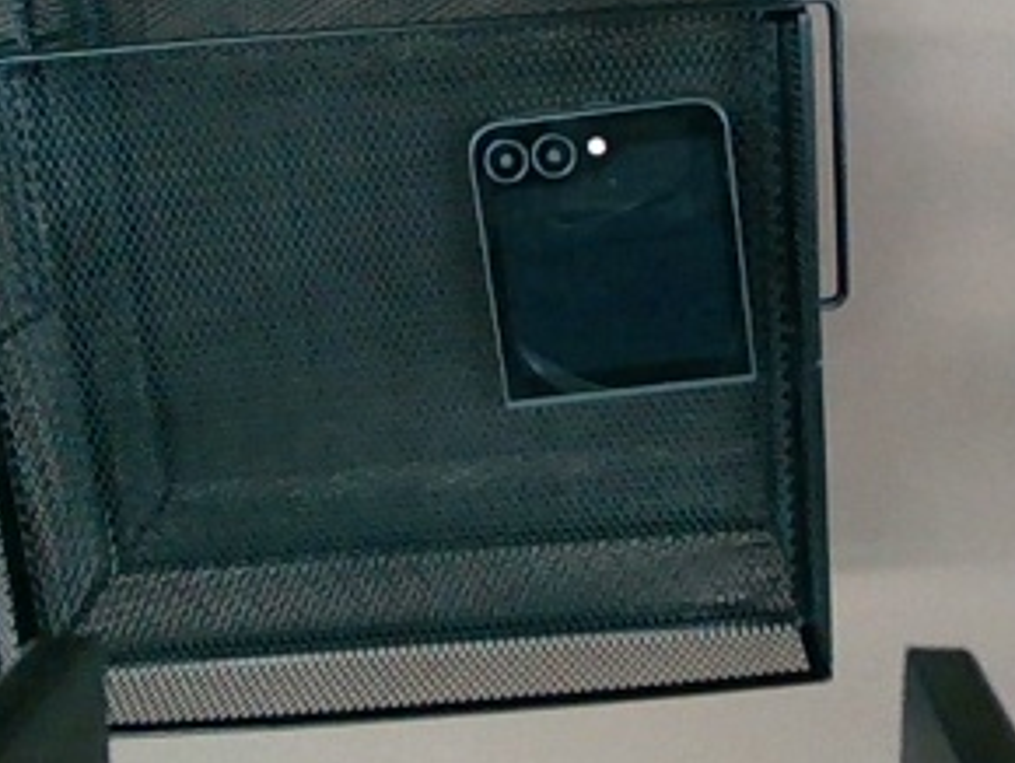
the black flip phone @ x=607, y=246 how wide
1. 7.2 cm
2. 10.1 cm
1
please estimate depth for the black flip phone @ x=607, y=246
1. 63.7 cm
2. 37.6 cm
3. 22.1 cm
2
